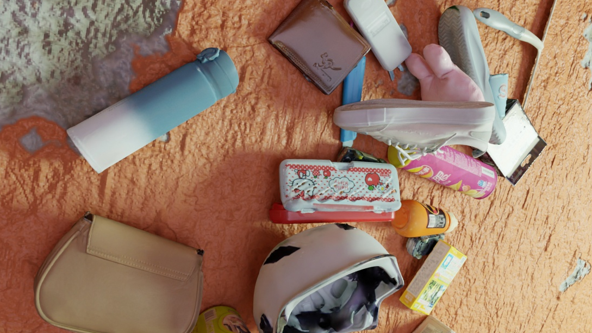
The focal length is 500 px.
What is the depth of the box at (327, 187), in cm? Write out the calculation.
Edge pixels: (273, 205), (401, 204)
Actual size across the line of sight ~ 20.2 cm
Size in pixels = sqrt((401 - 273)**2 + (205 - 204)**2) = 128 px
Depth = focal length * actual size / size in pixels = 500 * 20.2 / 128 = 78.9 cm
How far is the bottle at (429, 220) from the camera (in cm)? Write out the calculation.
Edge pixels: (395, 211), (453, 230)
Actual size across the line of sight ~ 11.0 cm
Size in pixels = sqrt((453 - 395)**2 + (230 - 211)**2) = 61 px
Depth = focal length * actual size / size in pixels = 500 * 11.0 / 61 = 90.2 cm
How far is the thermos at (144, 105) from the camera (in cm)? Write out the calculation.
Edge pixels: (80, 153), (232, 62)
Actual size across the line of sight ~ 22.9 cm
Size in pixels = sqrt((232 - 80)**2 + (153 - 62)**2) = 177 px
Depth = focal length * actual size / size in pixels = 500 * 22.9 / 177 = 64.7 cm
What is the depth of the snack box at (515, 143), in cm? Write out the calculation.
Edge pixels: (519, 103), (479, 159)
Actual size across the line of sight ~ 13.1 cm
Size in pixels = sqrt((519 - 479)**2 + (159 - 103)**2) = 69 px
Depth = focal length * actual size / size in pixels = 500 * 13.1 / 69 = 94.9 cm
